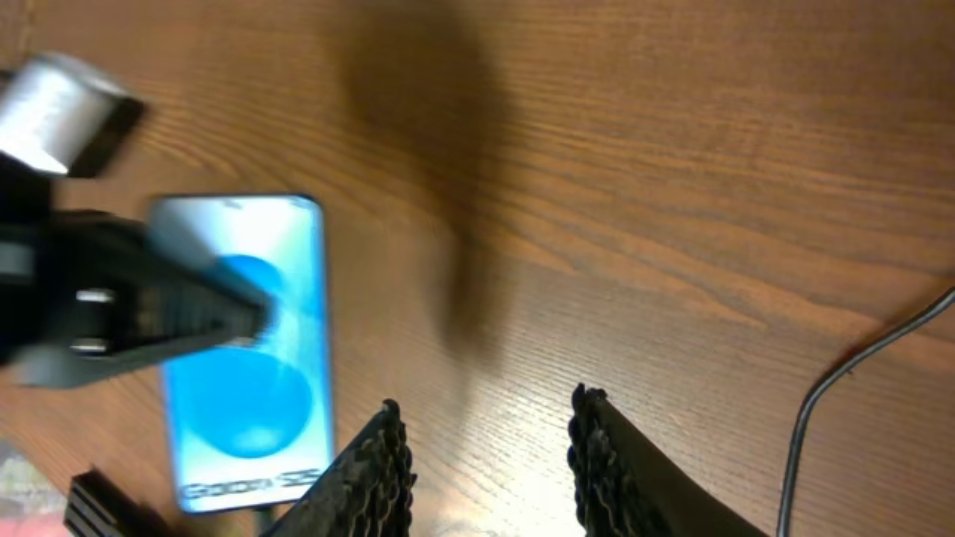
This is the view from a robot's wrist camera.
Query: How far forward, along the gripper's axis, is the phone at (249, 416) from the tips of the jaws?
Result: The phone at (249, 416): 0.109 m.
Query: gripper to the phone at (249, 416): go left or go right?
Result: Left, judging by the image.
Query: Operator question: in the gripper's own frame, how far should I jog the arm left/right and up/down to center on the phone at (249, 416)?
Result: It's 0.109 m to the left and 0.092 m down in the gripper's frame.
